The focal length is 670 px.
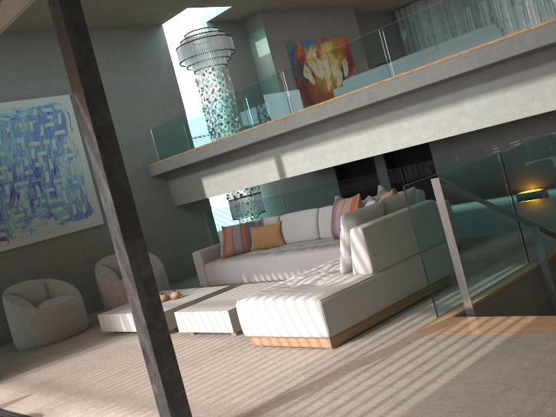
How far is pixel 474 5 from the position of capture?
638cm

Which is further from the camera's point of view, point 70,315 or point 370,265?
point 70,315

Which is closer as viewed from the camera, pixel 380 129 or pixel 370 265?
pixel 370 265

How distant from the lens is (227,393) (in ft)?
14.6

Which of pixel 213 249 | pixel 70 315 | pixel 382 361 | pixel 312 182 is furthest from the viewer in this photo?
pixel 312 182

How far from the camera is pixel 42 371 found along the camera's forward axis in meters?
6.77

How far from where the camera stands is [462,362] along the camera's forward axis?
12.5 ft

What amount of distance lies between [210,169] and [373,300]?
5.69 m

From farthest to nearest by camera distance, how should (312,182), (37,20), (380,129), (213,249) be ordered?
(312,182), (37,20), (213,249), (380,129)

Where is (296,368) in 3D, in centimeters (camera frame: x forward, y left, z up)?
(456, -12, -107)

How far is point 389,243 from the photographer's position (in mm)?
5230

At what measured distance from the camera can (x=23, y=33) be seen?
32.7ft

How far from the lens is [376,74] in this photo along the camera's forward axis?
7445mm

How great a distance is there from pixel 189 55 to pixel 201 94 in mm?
702

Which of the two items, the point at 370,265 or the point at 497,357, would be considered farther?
the point at 370,265

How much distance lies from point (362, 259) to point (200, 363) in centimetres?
153

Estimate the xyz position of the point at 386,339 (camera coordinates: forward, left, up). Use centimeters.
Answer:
(465, -75, -90)

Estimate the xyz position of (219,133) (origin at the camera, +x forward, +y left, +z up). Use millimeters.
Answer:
(9769, 852, 1093)

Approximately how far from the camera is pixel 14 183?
31.5 ft

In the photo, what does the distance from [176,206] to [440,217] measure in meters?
6.90

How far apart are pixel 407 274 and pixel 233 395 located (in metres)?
1.74

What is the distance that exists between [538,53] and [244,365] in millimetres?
3874

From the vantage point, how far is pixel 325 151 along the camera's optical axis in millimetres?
8409
